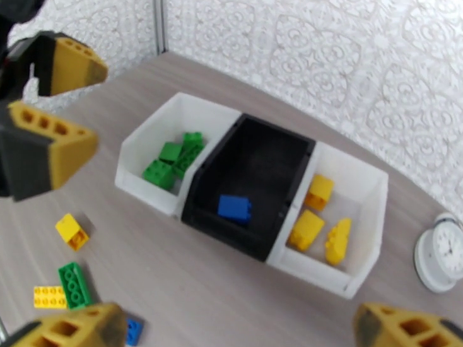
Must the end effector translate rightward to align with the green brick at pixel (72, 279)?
No.
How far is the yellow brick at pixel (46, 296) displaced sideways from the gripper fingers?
27.9 centimetres to the left, approximately.
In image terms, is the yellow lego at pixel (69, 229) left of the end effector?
Yes.
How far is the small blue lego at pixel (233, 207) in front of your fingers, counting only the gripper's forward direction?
Roughly 24.1 centimetres ahead of the tips.
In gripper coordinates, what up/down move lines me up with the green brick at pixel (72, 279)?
For the arm to point straight at the green brick at pixel (72, 279), its up/down shift in the tool frame is 14.3 centimetres down.
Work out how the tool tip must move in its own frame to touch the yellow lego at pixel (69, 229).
The gripper should go 24.6 centimetres to the left, 10.0 centimetres down and 19.0 centimetres forward.
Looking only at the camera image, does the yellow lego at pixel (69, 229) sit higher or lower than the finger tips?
The yellow lego at pixel (69, 229) is higher in the camera image.
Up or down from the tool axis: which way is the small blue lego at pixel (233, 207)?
The gripper should go down.
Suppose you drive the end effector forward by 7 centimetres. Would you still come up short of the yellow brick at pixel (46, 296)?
Yes.
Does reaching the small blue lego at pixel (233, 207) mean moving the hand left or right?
Hmm, left.
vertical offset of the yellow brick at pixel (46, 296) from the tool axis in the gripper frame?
It's 16.5 centimetres down.
